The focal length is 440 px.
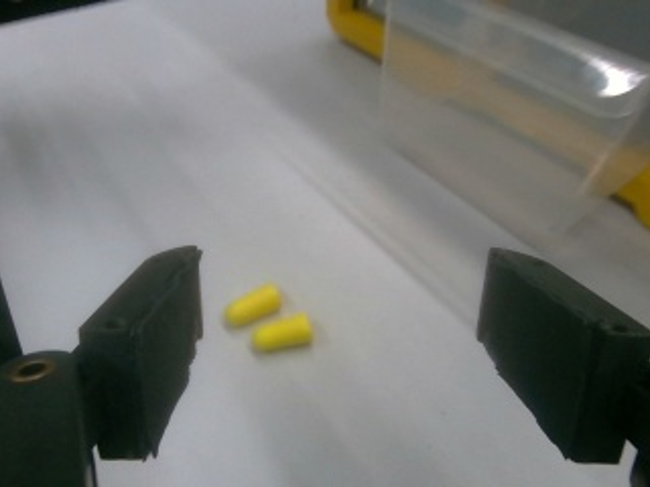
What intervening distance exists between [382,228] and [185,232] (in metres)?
0.103

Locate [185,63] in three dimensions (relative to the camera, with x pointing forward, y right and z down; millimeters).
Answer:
(337, -108, -140)

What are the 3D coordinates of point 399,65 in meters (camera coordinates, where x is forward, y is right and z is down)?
(0.216, 0.036, -0.086)

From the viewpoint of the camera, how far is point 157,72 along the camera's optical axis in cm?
32.9

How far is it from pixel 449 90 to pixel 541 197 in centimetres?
6.2

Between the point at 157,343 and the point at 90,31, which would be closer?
the point at 157,343

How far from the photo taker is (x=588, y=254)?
8.83 inches

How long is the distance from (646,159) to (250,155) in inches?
8.00

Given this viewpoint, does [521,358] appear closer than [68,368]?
No

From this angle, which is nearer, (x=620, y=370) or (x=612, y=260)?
(x=620, y=370)

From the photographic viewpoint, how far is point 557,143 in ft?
0.571

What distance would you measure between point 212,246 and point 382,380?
105 millimetres

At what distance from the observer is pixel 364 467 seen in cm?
15.8

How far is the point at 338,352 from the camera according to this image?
0.612 feet

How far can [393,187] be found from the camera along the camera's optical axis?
0.252 m

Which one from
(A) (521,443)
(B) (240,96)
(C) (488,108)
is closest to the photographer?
(A) (521,443)

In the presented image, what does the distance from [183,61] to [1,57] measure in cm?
15.0

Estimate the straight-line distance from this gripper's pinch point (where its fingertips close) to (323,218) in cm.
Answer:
12.5

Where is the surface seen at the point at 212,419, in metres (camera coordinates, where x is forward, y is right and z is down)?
(0.167, -0.043, 0.067)

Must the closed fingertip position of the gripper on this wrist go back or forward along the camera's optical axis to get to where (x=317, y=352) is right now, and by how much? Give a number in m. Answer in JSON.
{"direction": "forward", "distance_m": 0.073}

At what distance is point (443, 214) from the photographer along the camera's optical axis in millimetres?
240

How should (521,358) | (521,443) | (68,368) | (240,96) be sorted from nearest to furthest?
(68,368)
(521,358)
(521,443)
(240,96)

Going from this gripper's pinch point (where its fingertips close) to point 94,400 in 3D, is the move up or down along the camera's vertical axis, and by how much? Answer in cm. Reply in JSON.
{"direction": "down", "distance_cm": 1.7}

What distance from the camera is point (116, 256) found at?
216 mm

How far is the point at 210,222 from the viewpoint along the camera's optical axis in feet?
0.761

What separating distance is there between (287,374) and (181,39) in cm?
30.7

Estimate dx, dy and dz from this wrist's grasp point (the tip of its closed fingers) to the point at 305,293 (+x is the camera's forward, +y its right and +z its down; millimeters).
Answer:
(92, -12, 17)
